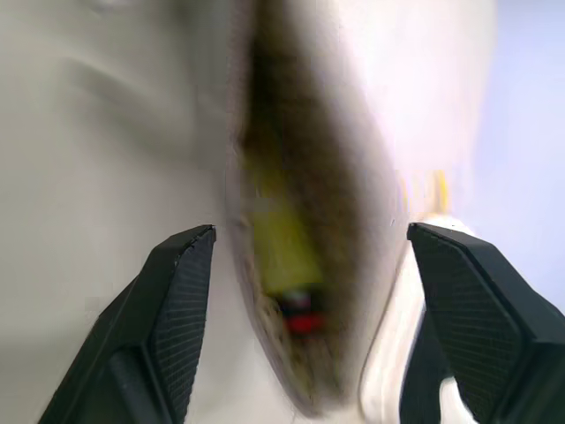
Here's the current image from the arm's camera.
Depth to the point at x=532, y=302, please.
About 6.5 centimetres.
Compare the point at x=500, y=313 with the point at x=200, y=291: which one is closer to the camera?
The point at x=500, y=313.
Work out how far the point at x=471, y=302 is from the camera's viewpoint.
About 7.1 centimetres.
